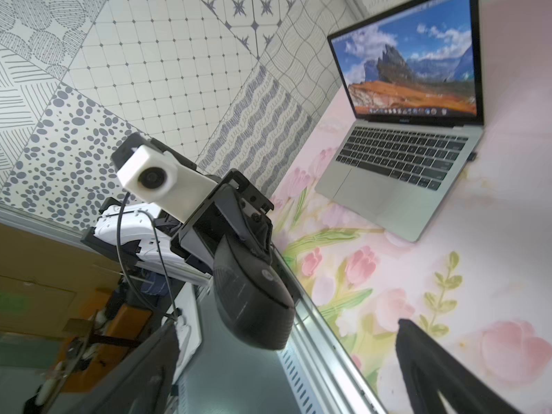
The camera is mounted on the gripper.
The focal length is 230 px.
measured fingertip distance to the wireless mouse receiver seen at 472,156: 432 mm
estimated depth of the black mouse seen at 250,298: 132 mm
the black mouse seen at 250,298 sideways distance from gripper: 21 mm to the left
